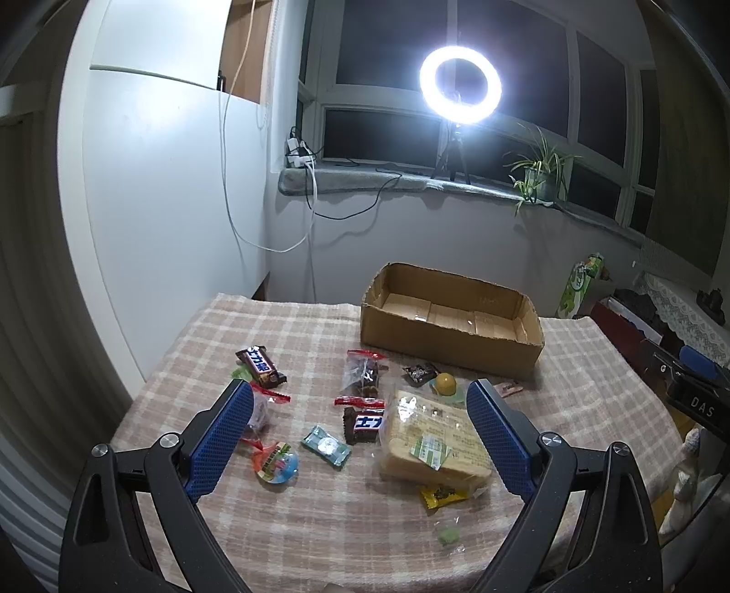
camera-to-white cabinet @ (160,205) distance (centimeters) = 30
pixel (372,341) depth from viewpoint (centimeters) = 38
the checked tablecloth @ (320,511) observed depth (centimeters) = 19
